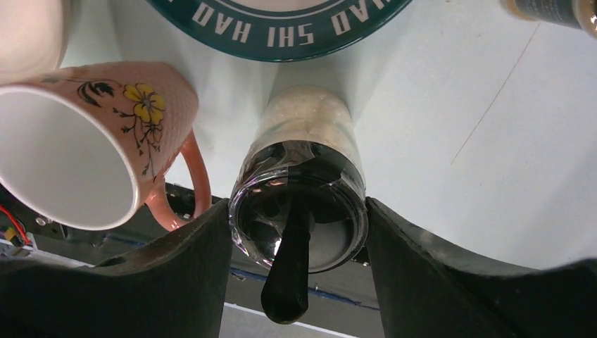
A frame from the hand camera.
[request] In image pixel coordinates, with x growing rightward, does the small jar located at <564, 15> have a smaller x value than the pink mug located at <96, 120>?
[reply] no
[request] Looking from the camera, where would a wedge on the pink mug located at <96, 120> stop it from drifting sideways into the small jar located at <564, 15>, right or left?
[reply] right
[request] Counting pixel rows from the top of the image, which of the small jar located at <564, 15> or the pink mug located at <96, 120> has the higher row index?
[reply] the pink mug
